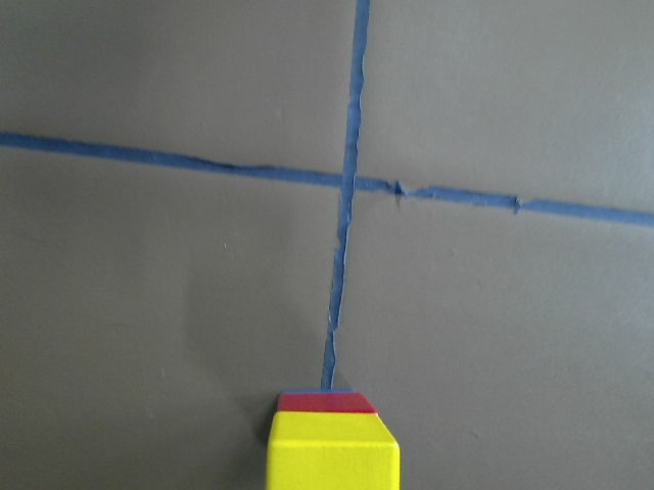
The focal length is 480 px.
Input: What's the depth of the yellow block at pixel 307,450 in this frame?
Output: 8.3 inches.
